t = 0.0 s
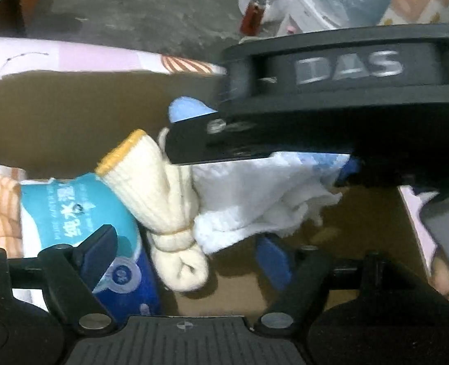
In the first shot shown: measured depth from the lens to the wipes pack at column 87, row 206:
16.6 cm
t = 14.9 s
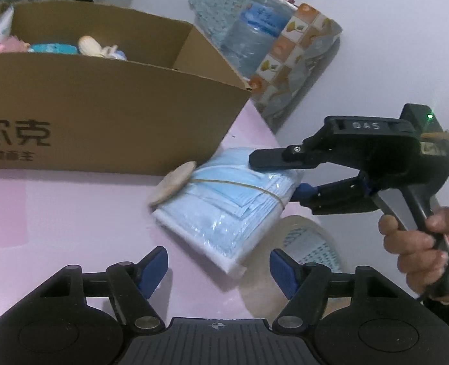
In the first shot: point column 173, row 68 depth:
31.4 cm
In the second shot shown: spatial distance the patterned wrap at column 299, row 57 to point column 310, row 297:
87.7 cm
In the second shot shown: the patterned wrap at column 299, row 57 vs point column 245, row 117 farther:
the patterned wrap at column 299, row 57
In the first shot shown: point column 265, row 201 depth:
14.0 cm
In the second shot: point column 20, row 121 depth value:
12.3 cm
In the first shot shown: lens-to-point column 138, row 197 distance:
16.0 cm
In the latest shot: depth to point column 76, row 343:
4.3 cm
